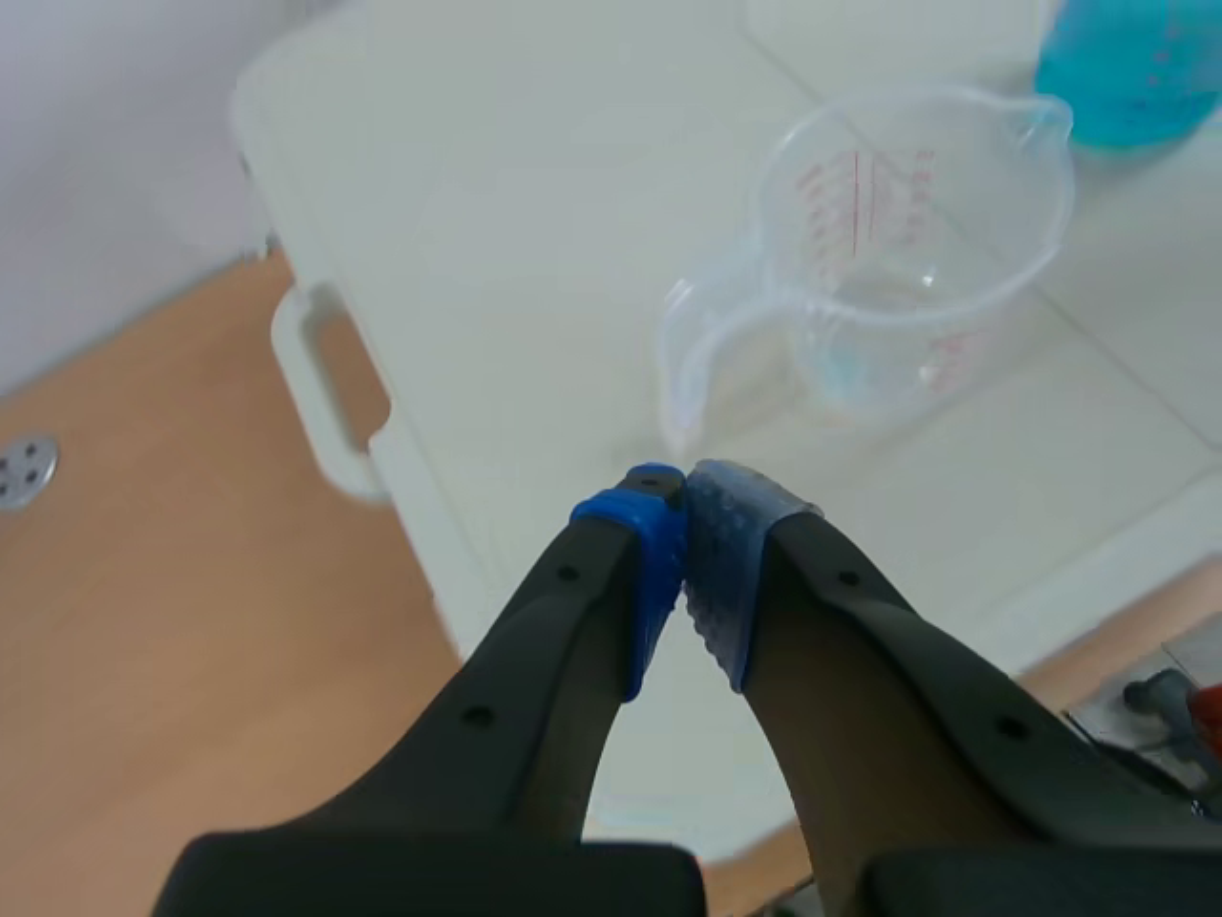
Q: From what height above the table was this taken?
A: Around 50.6 cm
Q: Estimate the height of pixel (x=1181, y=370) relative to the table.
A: Around 23.3 cm
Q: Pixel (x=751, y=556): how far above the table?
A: Around 40.4 cm
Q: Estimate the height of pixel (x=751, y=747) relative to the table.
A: Around 23.1 cm
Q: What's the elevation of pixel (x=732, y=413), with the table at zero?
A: Around 23.2 cm
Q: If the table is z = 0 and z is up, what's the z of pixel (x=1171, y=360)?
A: Around 23.3 cm
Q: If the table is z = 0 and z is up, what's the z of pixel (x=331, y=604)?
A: Around 0.0 cm
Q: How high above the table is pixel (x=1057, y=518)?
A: Around 23.2 cm
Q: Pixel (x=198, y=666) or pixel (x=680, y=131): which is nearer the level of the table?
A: Pixel (x=198, y=666)
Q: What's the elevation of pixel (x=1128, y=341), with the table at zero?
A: Around 23.3 cm
